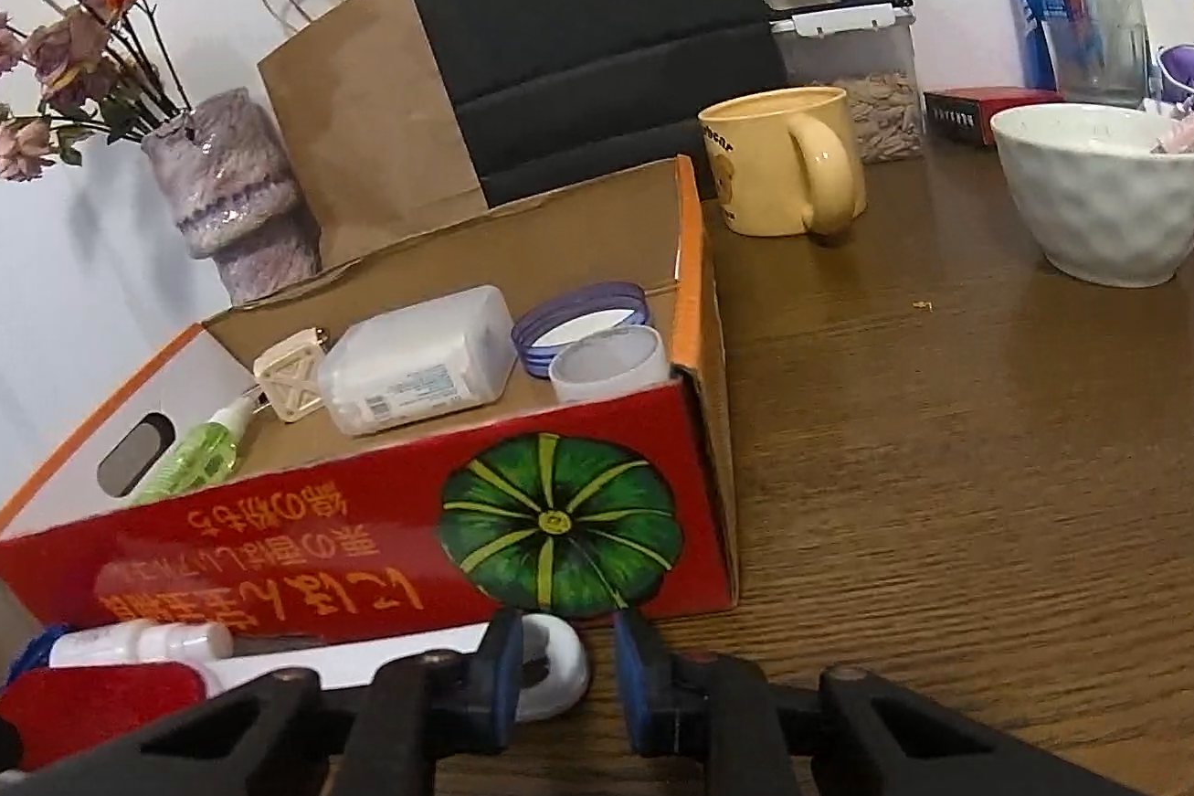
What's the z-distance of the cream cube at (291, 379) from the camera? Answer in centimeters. 37.1 centimeters
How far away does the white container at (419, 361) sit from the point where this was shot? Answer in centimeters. 29.7 centimeters
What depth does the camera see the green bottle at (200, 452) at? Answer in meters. 0.339 meters
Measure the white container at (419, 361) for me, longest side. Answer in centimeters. 9.5 centimeters
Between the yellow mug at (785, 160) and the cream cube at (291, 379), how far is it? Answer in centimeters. 30.9 centimeters
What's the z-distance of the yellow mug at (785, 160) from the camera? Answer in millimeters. 341 millimeters
